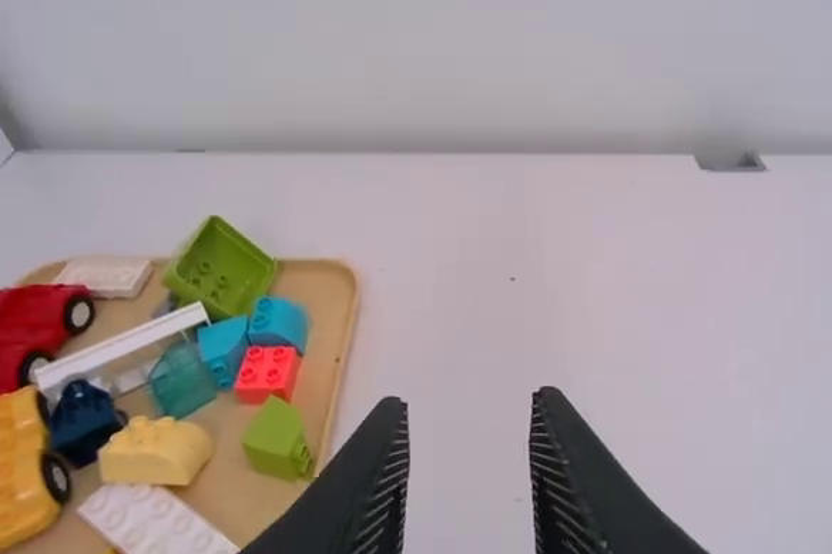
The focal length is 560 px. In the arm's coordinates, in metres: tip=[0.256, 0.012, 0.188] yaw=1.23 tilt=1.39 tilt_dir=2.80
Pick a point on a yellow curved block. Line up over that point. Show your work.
Yellow curved block: pixel (154, 450)
Where the gripper would land: below the picture
Error right in the picture ~ -0.174 m
Error up in the picture ~ 0.110 m
Picture right, in the arm's axes = (cos(yaw), sin(yaw)) = (cos(1.23), sin(1.23)) = (0.334, 0.942)
Picture up, in the arm's axes = (-sin(yaw), cos(yaw)) = (-0.942, 0.334)
Move = error right * picture right + error up * picture up = -0.174 * (0.334, 0.942) + 0.110 * (-0.942, 0.334) = (-0.162, -0.127) m
Goal = tip + move = (0.256, 0.012) + (-0.162, -0.127) = (0.094, -0.115) m
Distance to move = sqrt((-0.162)**2 + (-0.127)**2) = 0.206 m
Lined up before moving (within 0.02 m)? 0.206 >= 0.02, so no
